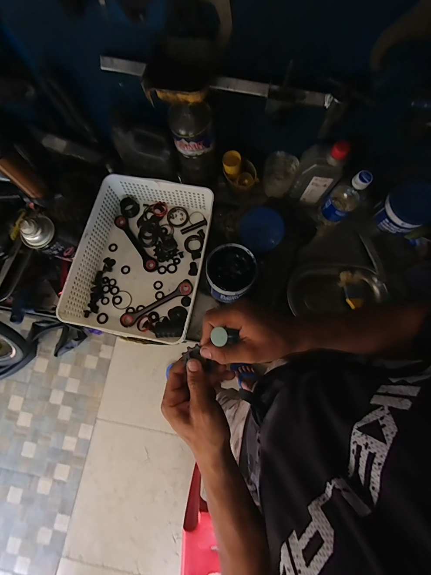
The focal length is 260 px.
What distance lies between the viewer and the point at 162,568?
1195 millimetres

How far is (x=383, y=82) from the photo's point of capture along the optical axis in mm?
378

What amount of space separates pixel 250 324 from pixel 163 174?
0.407 metres

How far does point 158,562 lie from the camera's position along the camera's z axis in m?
1.200

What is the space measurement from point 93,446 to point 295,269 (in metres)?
1.355

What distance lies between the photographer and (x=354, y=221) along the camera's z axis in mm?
623

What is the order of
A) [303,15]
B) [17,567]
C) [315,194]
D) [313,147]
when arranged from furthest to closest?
[17,567], [315,194], [313,147], [303,15]

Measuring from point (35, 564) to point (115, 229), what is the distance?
1.636m

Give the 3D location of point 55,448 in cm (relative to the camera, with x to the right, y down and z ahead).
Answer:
(-81.1, 81.5, 132.6)

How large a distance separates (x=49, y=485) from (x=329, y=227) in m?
1.681

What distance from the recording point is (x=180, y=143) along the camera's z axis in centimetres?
45.1

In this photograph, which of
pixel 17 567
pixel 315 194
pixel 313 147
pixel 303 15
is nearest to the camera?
pixel 303 15

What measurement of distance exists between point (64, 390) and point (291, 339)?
146.5cm

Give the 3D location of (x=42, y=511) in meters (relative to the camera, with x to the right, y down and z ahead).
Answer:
(-0.827, 1.066, 1.251)

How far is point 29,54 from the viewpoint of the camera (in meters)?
0.442

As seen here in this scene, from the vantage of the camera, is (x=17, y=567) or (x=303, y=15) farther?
(x=17, y=567)

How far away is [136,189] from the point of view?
0.595 m

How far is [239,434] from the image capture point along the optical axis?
600 mm

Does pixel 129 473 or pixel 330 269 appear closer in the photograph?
pixel 330 269

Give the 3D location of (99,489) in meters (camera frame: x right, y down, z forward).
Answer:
(-0.558, 0.976, 1.266)

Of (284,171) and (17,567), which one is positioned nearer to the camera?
(284,171)

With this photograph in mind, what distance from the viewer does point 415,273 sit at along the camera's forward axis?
56.6 centimetres

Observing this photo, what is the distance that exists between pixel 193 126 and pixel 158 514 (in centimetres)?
157.1
